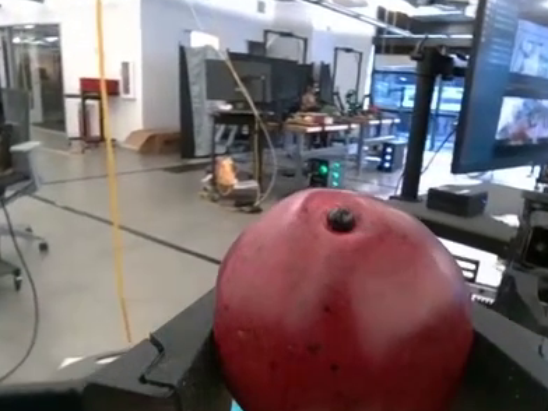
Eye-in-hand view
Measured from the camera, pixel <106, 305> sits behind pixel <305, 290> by 257 cm.
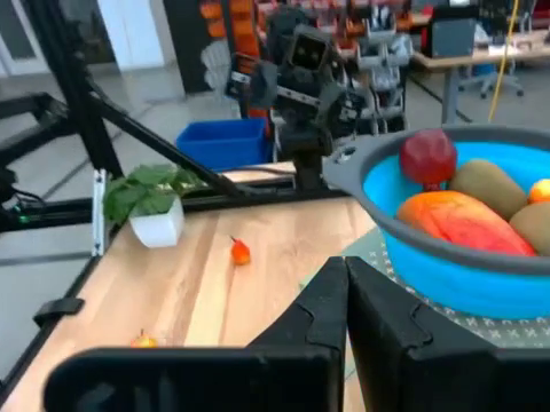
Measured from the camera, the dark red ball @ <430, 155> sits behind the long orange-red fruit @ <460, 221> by 5 cm.
